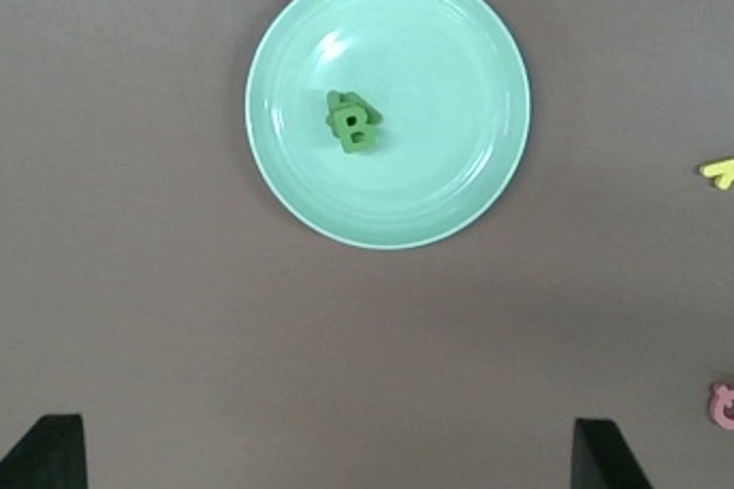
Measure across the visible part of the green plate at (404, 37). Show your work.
Actual size ~ 19.8 cm
Edge pixels: (246, 107), (528, 107)
Apparent size = 528 - 246 = 282 px
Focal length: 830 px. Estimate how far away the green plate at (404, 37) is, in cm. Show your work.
Distance from the camera = focal length * actual size / apparent size = 830 * 19.8 / 282 = 58.3 cm
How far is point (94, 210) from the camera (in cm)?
61.1
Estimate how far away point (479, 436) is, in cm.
64.0
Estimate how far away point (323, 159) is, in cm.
60.6
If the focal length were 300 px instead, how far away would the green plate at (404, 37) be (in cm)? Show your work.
Distance from the camera = focal length * actual size / apparent size = 300 * 19.8 / 282 = 21.1 cm
